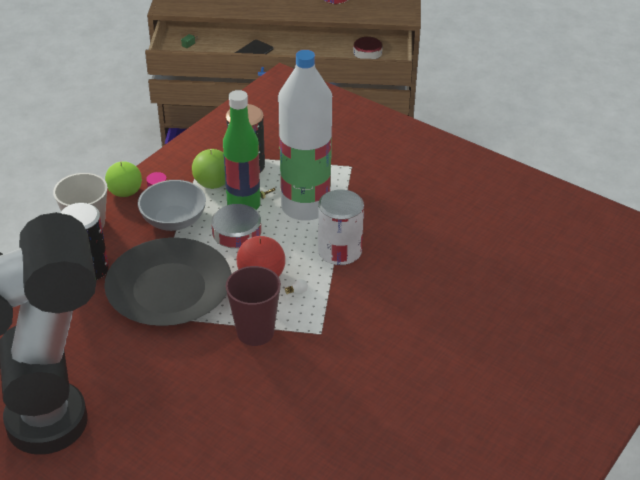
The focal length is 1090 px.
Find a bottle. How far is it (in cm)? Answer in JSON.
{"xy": [304, 139], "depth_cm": 179.0}
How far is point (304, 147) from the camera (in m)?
1.801
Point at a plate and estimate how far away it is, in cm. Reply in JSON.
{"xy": [167, 281], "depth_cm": 178.6}
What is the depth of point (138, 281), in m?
1.786
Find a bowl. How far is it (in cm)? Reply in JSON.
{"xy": [172, 204], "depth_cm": 192.9}
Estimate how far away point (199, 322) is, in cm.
172.4
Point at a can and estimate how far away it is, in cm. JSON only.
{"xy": [235, 225], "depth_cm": 184.4}
